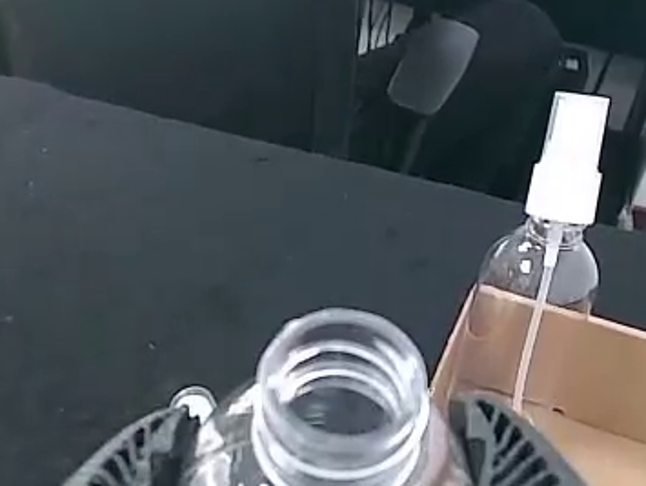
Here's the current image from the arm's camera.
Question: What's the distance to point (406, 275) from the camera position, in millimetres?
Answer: 390

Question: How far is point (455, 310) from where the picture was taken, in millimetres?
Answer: 374

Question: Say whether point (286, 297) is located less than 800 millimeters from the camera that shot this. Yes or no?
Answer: yes

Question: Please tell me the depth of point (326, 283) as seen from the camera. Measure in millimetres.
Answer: 380

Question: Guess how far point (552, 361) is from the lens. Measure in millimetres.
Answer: 292

